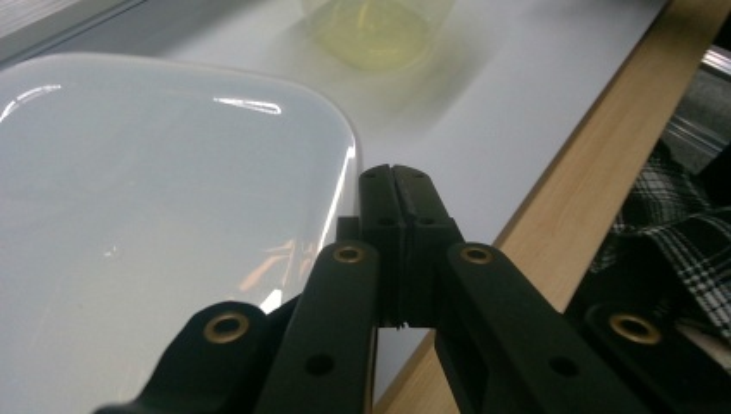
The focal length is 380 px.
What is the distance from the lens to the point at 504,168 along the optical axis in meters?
0.192

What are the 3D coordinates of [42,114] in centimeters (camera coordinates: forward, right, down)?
(17.0, -14.8, -4.2)

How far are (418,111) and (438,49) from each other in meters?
0.054

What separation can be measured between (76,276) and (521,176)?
0.200 meters

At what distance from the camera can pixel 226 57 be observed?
208 millimetres

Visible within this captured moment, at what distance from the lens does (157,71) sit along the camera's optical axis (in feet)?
0.603

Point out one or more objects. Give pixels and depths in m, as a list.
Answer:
- white glossy rounded-rectangular lid [145, 214]: 0.163 m

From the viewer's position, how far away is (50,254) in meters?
0.144

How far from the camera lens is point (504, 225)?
17.6 cm

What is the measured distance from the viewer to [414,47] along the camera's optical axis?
228 mm

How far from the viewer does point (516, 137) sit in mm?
203

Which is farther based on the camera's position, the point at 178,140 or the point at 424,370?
the point at 178,140

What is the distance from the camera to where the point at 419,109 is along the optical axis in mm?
205

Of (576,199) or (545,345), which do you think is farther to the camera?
(576,199)

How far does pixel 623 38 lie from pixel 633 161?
10.6 cm

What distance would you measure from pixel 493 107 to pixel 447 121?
0.031m

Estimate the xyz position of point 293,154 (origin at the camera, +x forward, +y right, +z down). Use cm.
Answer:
(18.0, -3.4, -2.5)

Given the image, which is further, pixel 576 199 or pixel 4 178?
pixel 576 199
